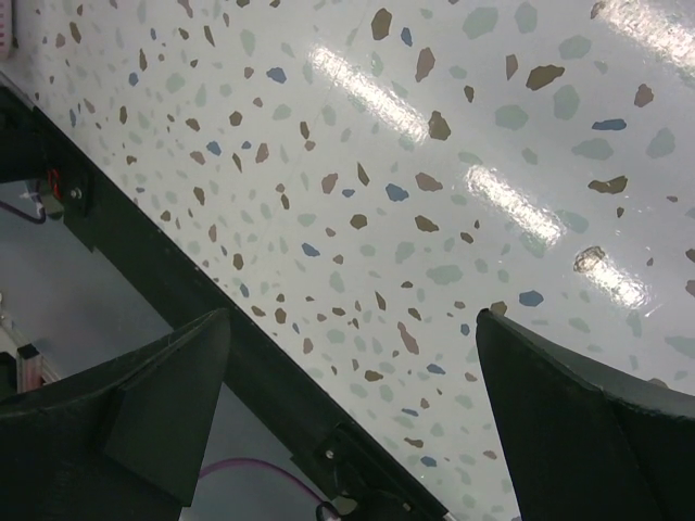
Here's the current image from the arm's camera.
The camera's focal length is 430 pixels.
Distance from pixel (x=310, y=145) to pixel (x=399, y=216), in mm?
93 mm.

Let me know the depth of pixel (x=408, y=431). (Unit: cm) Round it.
40 cm.

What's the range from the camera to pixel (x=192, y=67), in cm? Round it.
38 cm.

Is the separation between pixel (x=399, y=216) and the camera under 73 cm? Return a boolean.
True

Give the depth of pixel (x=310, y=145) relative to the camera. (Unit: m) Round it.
0.34 m.

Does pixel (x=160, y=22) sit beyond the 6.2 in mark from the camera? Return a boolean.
True

